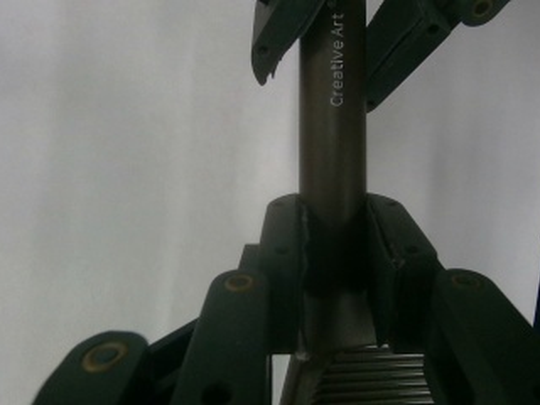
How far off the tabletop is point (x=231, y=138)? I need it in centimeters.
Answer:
0.0 cm
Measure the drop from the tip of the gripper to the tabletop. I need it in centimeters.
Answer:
5.6 cm
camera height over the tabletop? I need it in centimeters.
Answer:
16.8 cm
